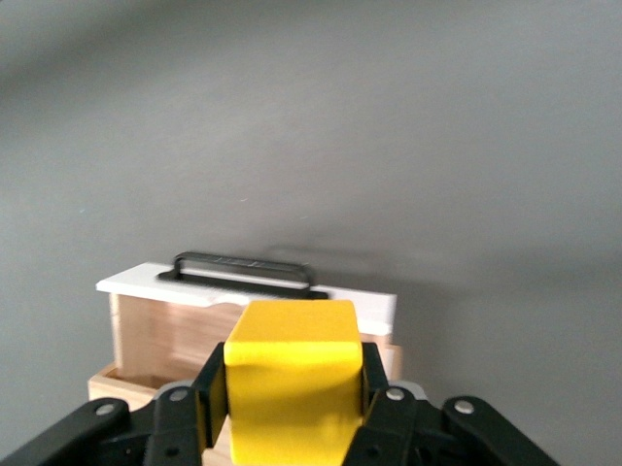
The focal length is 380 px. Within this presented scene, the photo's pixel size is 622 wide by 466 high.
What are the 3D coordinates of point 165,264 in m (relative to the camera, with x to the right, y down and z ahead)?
(-0.237, 0.048, 0.601)

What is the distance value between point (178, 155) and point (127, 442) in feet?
1.65

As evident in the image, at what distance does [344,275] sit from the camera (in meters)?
0.54

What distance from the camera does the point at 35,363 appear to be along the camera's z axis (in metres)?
0.72

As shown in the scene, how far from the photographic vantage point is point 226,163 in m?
0.54

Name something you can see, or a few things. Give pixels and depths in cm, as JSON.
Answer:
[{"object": "block", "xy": [293, 354], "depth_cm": 12.4}]

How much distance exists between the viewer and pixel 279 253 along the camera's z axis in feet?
1.81

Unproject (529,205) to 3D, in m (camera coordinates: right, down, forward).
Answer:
(0.265, -0.036, 0.459)

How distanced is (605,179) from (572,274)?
12.0 cm

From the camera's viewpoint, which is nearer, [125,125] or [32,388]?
[125,125]

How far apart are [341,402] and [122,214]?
0.57 metres

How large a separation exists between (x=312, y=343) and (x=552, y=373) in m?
0.52

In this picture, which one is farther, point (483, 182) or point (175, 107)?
point (175, 107)

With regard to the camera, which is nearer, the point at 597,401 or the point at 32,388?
the point at 597,401

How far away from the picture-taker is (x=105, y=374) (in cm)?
43.4

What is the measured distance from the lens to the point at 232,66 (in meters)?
0.50

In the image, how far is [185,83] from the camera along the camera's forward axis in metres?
0.53

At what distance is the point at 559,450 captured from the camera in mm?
521
